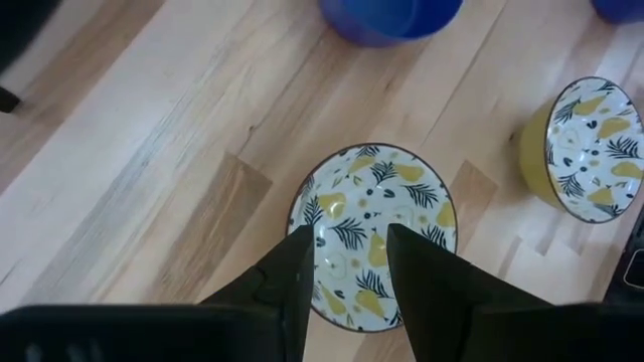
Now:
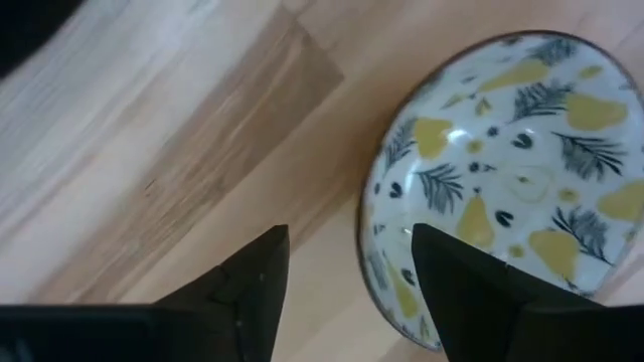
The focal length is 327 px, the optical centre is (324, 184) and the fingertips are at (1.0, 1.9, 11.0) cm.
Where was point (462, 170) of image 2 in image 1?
[360, 219]
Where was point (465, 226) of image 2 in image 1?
[374, 255]
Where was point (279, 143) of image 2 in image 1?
[240, 231]
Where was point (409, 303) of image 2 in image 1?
[339, 307]
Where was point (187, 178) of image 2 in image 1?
[188, 265]
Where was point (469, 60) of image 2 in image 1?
[328, 165]
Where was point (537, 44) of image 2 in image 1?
[358, 150]
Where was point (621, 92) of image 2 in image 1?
[414, 161]
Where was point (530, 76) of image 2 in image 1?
[369, 161]
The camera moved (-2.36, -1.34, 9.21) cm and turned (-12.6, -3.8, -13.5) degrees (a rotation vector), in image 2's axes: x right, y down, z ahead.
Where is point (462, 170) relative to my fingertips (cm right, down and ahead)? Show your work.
Same point in image 1: (360, 219)
Lens distortion: small
Corrected for the turn = (360, 219) rotated by (12.6, 3.8, 13.5) degrees = (381, 158)
Shift in x = 381 - 462 = -81 px
Pixels from centre = 381 - 324 = 57 px
Depth = (focal length * move right - pixels from centre * move ahead) / shift = (327 * (-2.36) - 57 * 9.21) / (-81) = (-771.72 - 524.97) / (-81) = -1296.69 / (-81) = 16.0 cm
Right of the camera = (x - centre x) * depth / focal length = (462 - 324) * 16.0 / 327 = 6.8 cm
Down from the camera = (y - centre y) * depth / focal length = (170 - 184) * 16.0 / 327 = -0.7 cm
From the fingertips = (right, down, depth) - fingertips = (6.8, -0.7, 16.0) - (1.0, 1.9, 11.0) = (5.8, -2.6, 5.0) cm
Between the fingers? no
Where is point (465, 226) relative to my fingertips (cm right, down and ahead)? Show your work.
Same point in image 1: (374, 255)
Lens distortion: small
Corrected for the turn = (374, 255) rotated by (12.6, 3.8, 13.5) degrees = (385, 195)
Shift in x = 385 - 465 = -80 px
Pixels from centre = 385 - 324 = 61 px
Depth = (focal length * move right - pixels from centre * move ahead) / shift = (327 * (-2.36) - 61 * 9.21) / (-80) = (-771.72 - 561.81) / (-80) = -1333.53 / (-80) = 16.7 cm
Right of the camera = (x - centre x) * depth / focal length = (465 - 324) * 16.7 / 327 = 7.2 cm
Down from the camera = (y - centre y) * depth / focal length = (226 - 184) * 16.7 / 327 = 2.1 cm
From the fingertips = (right, down, depth) - fingertips = (7.2, 2.1, 16.7) - (1.0, 1.9, 11.0) = (6.2, 0.2, 5.7) cm
Between the fingers? no
